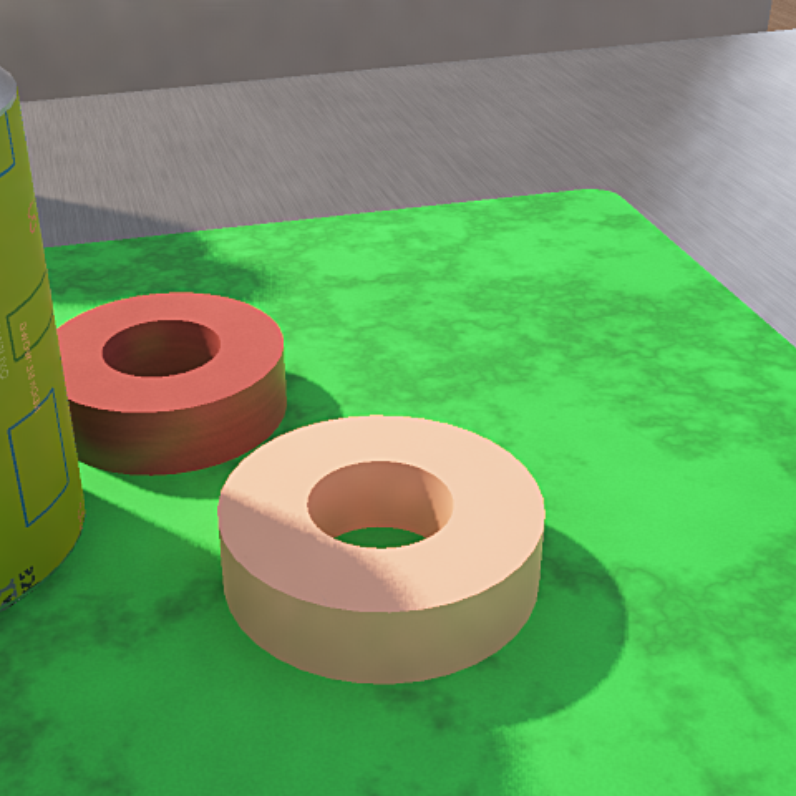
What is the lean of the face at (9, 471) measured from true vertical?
approximately 0°
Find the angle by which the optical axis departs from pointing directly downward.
approximately 59°
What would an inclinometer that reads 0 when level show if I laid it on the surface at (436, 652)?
approximately 90°
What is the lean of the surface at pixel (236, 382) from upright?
approximately 89°
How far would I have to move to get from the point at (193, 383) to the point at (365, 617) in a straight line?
approximately 97 millimeters
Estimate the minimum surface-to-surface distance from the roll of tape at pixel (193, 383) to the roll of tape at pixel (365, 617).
approximately 23 millimeters
